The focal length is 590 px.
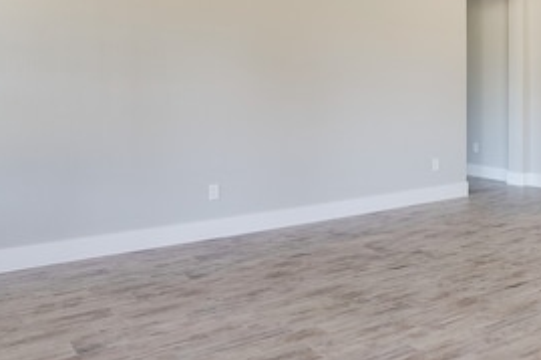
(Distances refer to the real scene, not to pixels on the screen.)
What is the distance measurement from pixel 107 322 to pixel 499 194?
4369mm

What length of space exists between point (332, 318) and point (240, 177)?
2019 mm

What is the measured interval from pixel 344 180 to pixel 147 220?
5.77ft

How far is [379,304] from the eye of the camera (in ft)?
11.7

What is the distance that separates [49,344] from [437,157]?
13.1ft

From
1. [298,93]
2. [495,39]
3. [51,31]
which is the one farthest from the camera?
[495,39]

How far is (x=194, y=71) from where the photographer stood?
4.91m

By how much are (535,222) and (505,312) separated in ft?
7.09

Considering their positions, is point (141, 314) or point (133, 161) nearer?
point (141, 314)

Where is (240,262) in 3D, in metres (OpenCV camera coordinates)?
(-0.17, 0.56, 4.54)

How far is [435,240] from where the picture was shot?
4797mm

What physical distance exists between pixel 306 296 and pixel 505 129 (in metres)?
4.32

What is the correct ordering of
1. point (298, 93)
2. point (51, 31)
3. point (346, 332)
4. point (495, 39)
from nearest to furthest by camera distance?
point (346, 332) → point (51, 31) → point (298, 93) → point (495, 39)

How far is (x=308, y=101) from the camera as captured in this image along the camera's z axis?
5.36 m

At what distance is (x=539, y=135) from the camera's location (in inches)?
260

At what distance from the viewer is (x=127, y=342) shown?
3.39 m

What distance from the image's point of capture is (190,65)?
488 cm

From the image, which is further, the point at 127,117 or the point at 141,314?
the point at 127,117

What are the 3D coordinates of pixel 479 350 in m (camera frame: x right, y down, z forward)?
(1.02, 0.83, 2.90)

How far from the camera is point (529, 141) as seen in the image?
6.69 m

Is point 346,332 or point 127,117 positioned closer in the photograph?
point 346,332

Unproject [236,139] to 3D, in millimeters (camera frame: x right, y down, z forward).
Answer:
(-254, -351, 5143)

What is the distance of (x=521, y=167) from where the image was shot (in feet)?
22.2
